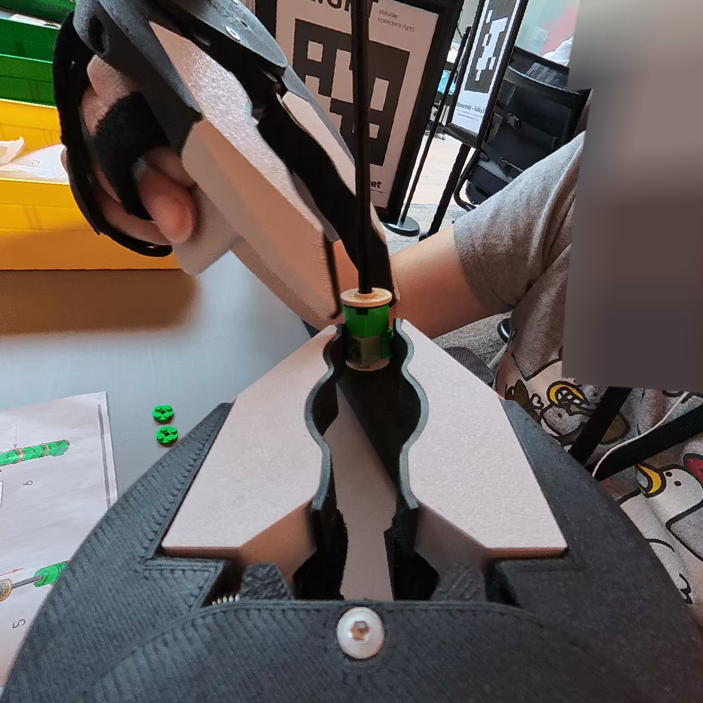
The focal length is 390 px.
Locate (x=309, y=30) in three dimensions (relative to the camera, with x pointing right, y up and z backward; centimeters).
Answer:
(-5.1, 41.0, -51.5)

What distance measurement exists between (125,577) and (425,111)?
64.9cm

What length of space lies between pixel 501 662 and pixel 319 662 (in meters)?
0.022

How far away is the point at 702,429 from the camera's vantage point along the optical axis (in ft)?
0.872

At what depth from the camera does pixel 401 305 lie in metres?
0.399

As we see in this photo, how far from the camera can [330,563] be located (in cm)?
28.5

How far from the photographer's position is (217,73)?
0.430ft

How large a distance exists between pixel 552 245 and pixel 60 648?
374mm

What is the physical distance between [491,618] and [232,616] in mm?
34

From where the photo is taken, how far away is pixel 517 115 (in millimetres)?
1603

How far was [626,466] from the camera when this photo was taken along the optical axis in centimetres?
30.1

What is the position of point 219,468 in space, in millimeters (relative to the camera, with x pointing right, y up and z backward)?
(-26, -23, -79)

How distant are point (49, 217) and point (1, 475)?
25.2 cm

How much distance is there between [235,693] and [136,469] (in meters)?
0.308

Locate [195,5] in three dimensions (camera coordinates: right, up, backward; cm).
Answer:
(-5.3, 12.0, -14.2)

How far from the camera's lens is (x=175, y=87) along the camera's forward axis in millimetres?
111

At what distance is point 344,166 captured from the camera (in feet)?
0.528

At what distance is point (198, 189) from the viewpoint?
139 mm
